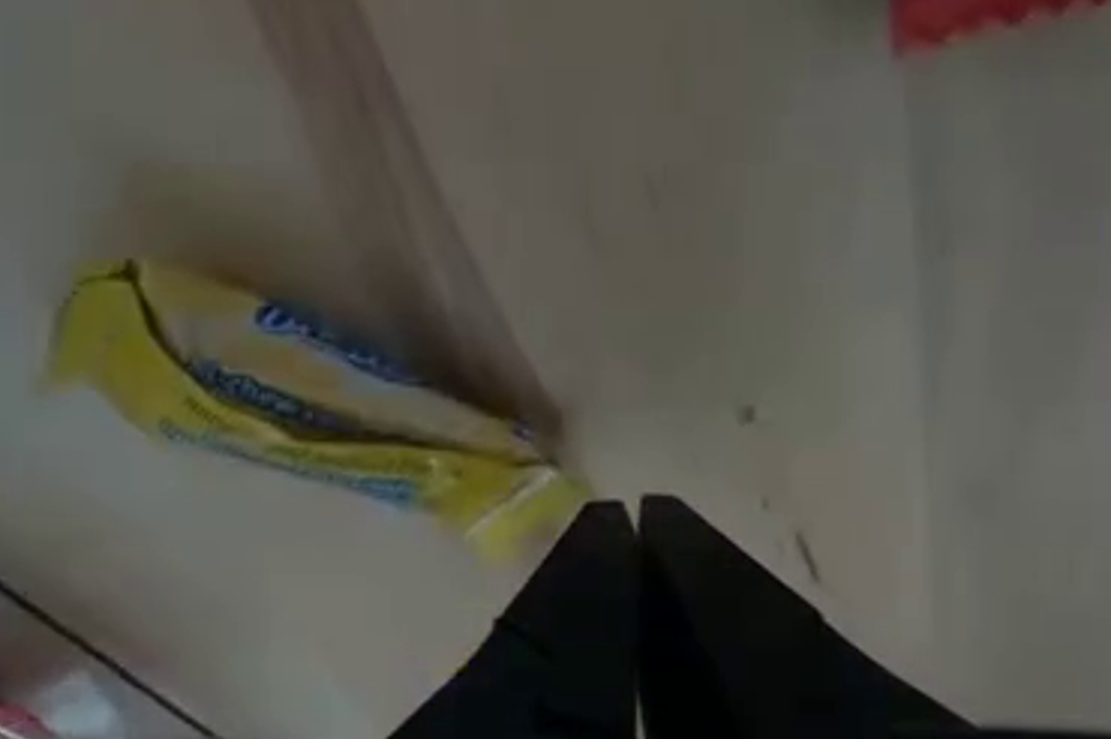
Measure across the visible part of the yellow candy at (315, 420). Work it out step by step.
Physical size ≈ 1.6 cm
Edge pixels: (297, 472), (346, 334)
Size in the image = √((346 − 297)² + (472 − 334)²) = 146 px
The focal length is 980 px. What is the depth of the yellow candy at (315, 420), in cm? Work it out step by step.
Distance = focal length × physical size ÷ size in the image = 980 × 1.6 ÷ 146 = 10.7 cm
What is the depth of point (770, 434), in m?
0.12
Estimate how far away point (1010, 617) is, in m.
0.14
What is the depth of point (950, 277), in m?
0.10
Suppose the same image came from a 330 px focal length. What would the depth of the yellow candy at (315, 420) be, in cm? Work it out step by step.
Distance = focal length × physical size ÷ size in the image = 330 × 1.6 ÷ 146 = 3.6 cm
